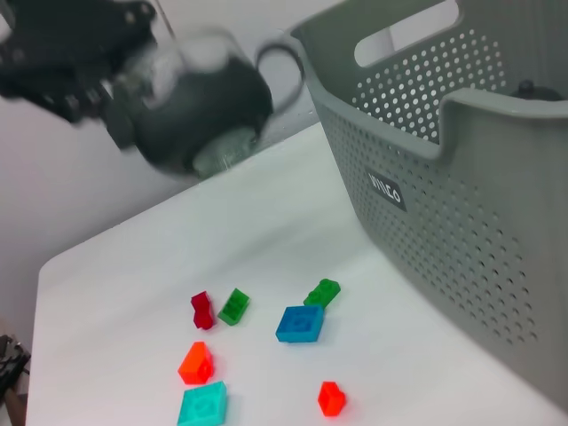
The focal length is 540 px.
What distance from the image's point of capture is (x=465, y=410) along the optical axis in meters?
0.325

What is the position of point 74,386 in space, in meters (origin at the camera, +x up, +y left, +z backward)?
(-0.154, 0.194, -0.489)

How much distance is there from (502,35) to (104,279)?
508 mm

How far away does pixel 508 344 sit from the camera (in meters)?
0.311

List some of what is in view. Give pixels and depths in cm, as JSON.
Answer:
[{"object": "grey perforated storage bin", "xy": [461, 186], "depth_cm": 26.3}]

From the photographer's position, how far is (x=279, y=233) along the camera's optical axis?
1.907 feet

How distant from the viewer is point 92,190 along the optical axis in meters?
0.767

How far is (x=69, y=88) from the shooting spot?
1.183 feet

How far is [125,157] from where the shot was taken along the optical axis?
2.505 feet

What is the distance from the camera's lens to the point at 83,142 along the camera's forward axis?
2.420ft

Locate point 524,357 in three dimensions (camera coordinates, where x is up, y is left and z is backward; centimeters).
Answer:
(-7.9, -13.0, -30.2)

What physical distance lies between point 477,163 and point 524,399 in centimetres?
16.0

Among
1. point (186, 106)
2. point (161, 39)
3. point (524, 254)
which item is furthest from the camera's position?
point (161, 39)

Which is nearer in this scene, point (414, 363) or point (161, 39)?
point (414, 363)

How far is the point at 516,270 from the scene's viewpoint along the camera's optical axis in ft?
0.849

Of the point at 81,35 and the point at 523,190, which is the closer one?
the point at 523,190

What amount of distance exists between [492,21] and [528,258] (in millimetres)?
354

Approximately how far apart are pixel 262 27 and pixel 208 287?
40.5cm
